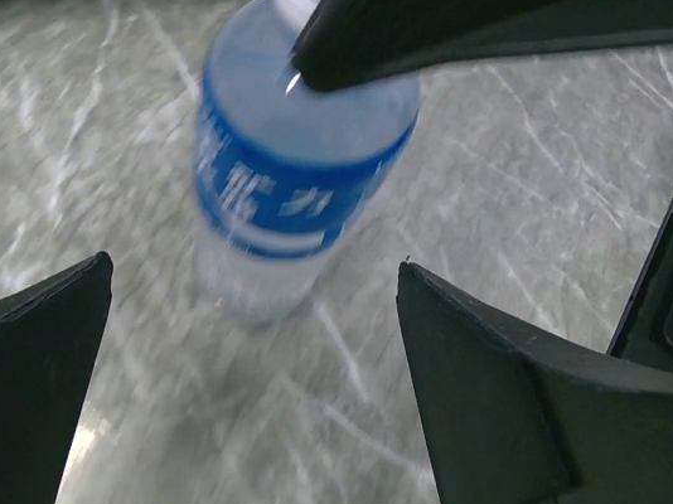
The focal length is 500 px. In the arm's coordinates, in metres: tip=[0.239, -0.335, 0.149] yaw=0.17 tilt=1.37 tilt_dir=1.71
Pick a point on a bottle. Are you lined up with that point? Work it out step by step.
Bottle: at (293, 159)
Where the gripper would land if lowered straight down: (222, 359)
Error right in the image ~ 0.005 m
Error up in the image ~ 0.014 m
Image right, in the arm's axes = (cos(yaw), sin(yaw)) = (cos(0.17), sin(0.17)) = (0.986, 0.169)
Image up, in the arm's axes = (-sin(yaw), cos(yaw)) = (-0.169, 0.986)
Move = error right * image right + error up * image up = 0.005 * (0.986, 0.169) + 0.014 * (-0.169, 0.986) = (0.003, 0.015) m
Goal = tip + move = (0.239, -0.335) + (0.003, 0.015) = (0.242, -0.320) m
Length of the move = sqrt(0.003**2 + 0.015**2) = 0.015 m
Lined up (within 0.02 m)? 0.015 < 0.02, so yes
